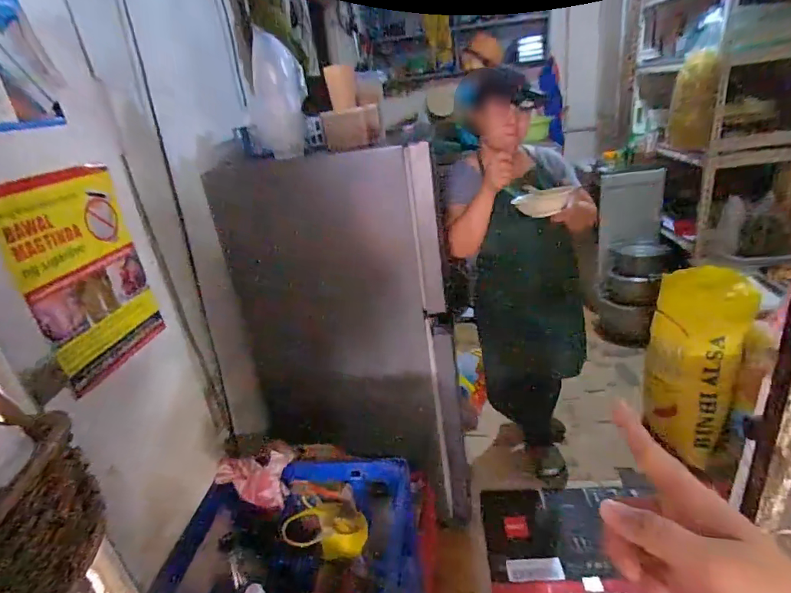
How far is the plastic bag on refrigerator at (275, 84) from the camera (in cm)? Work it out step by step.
Opposite edges: (279, 40), (276, 159)
Actual size ≈ 29.4 cm
Size in the image = sqrt((279 - 276)^2 + (159 - 40)^2) = 119 px
Focal length ≈ 450 px
Depth = focal length * actual size / size in the image = 450 * 29.4 / 119 = 111.2 cm
